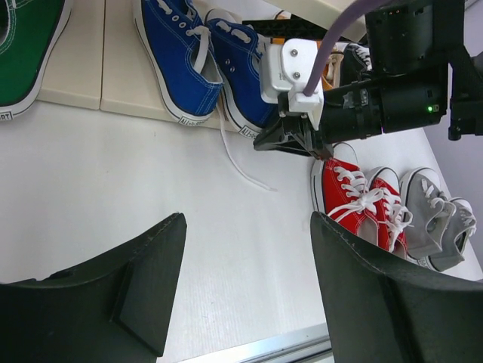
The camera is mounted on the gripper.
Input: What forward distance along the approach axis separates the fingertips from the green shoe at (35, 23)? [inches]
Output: 9.3 in more.
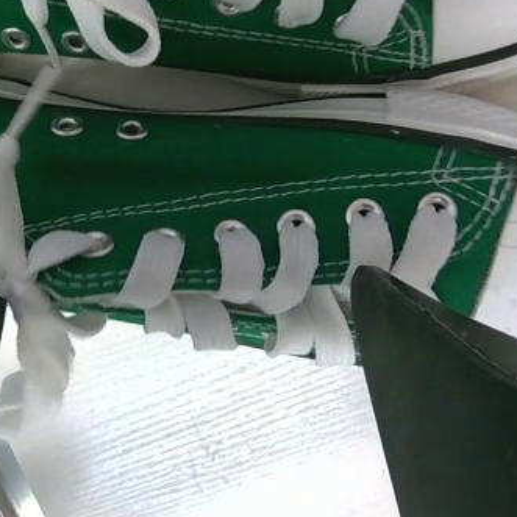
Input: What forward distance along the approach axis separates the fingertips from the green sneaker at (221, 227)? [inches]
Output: 0.5 in more.
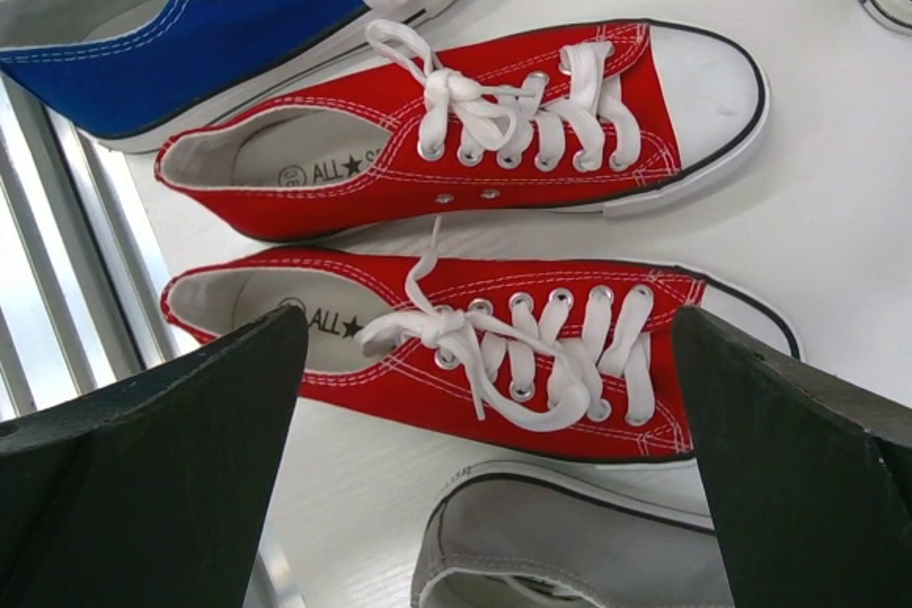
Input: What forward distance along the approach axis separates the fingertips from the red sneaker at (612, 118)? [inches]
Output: 4.6 in more.
